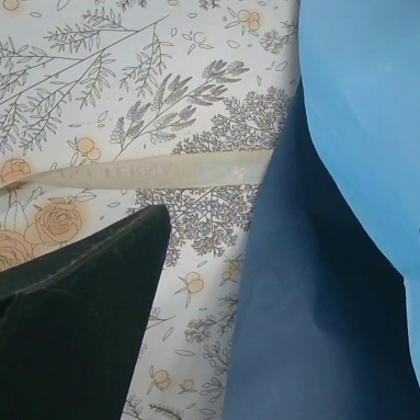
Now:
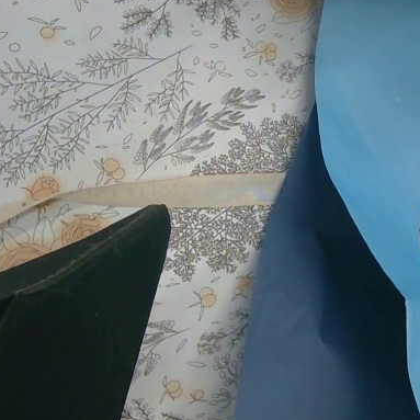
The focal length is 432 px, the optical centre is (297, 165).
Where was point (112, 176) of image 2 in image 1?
[87, 156]
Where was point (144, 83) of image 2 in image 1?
[118, 57]
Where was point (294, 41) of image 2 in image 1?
[278, 9]
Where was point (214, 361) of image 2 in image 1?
[203, 349]
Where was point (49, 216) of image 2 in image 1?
[21, 200]
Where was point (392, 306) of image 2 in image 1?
[389, 286]
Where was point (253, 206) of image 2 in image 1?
[240, 186]
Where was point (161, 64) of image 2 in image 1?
[136, 36]
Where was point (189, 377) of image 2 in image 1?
[177, 367]
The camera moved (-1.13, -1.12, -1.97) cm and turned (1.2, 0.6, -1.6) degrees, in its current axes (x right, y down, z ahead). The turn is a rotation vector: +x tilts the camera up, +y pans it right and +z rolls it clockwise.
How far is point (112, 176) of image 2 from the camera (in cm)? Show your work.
In image 1: (87, 156)
Lens distortion: small
Corrected for the turn = (87, 156) rotated by (-1.2, -0.6, 1.6) degrees = (82, 159)
Parallax in x = 82 − 112 = -30 px
Pixels from centre = 82 − 297 = -215 px
Depth = (focal length × move right − pixels from centre × move ahead) ÷ parallax = (432 × (-1.13) − (-215) × (-1.97)) ÷ (-30) = (-488.16 − 423.55) ÷ (-30) = -911.71 ÷ (-30) = 30.4 cm
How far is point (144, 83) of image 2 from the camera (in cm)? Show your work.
In image 1: (118, 57)
Lens distortion: small
Corrected for the turn = (118, 57) rotated by (-1.2, -0.6, 1.6) degrees = (117, 61)
Parallax in x = 117 − 144 = -27 px
Pixels from centre = 117 − 297 = -180 px
Depth = (focal length × move right − pixels from centre × move ahead) ÷ parallax = (432 × (-1.13) − (-180) × (-1.97)) ÷ (-27) = (-488.16 − 354.6) ÷ (-27) = -842.76 ÷ (-27) = 31.2 cm
